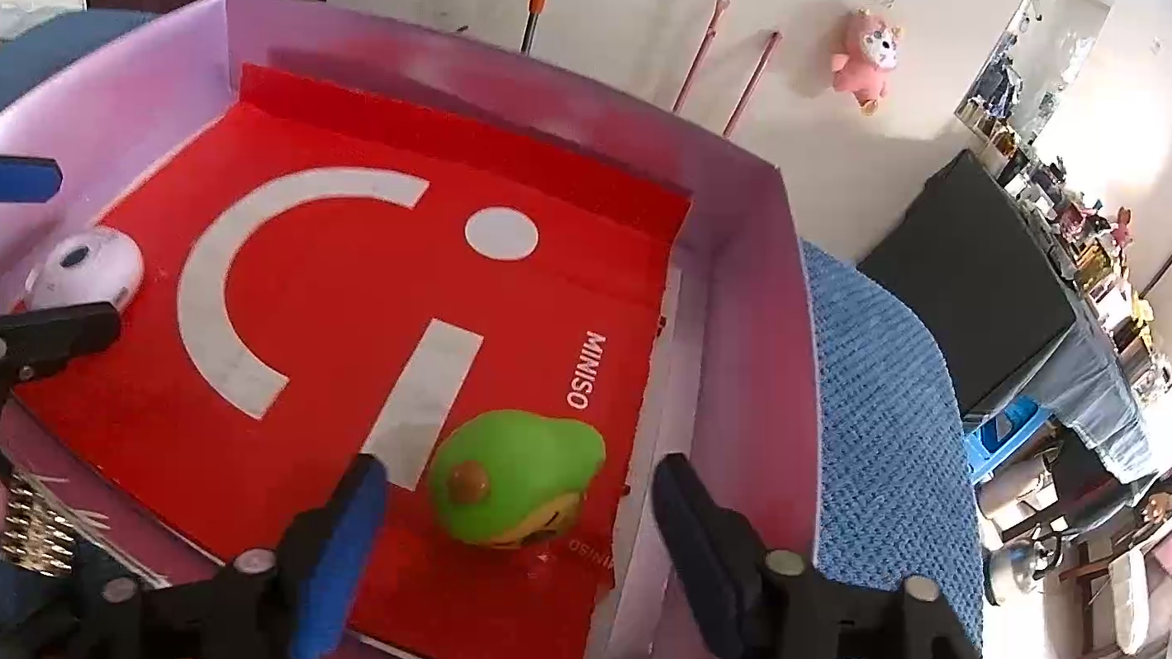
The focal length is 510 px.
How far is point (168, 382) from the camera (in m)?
0.14
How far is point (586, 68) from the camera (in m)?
1.16
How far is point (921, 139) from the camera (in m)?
0.94
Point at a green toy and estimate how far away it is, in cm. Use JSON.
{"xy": [517, 475], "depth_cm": 11.1}
